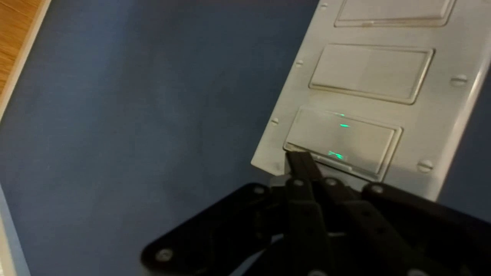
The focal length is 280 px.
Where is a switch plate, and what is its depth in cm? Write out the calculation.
Pixel: (372, 109)
Edges: (297, 53), (467, 121)
Span in pixels = √((467 − 297)² + (121 − 53)²) = 183 px
Physical span ≈ 11.4 cm
Depth = focal length × physical span ÷ span in pixels = 280 × 11.4 ÷ 183 = 17.4 cm
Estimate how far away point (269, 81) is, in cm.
22.7
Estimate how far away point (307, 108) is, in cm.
18.8
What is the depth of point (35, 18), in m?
0.916
